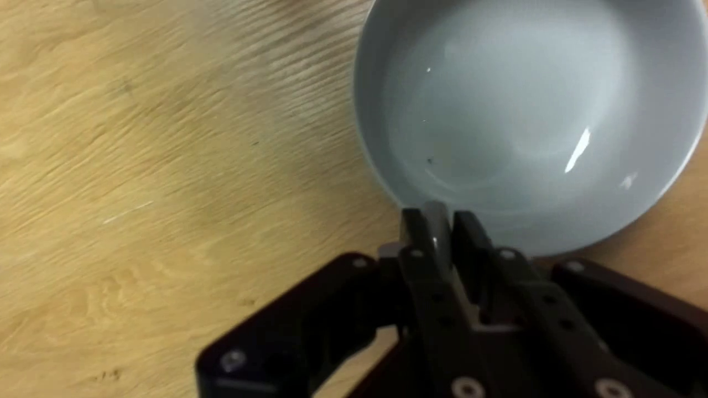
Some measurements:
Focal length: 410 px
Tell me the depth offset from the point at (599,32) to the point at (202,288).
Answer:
approximately 2.4 inches
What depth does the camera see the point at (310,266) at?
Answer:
approximately 11.8 inches
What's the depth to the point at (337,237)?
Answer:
approximately 11.6 inches
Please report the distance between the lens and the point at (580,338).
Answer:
approximately 3.3 inches
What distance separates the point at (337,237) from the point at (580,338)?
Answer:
approximately 8.7 inches
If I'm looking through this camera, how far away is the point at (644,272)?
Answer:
approximately 11.0 inches
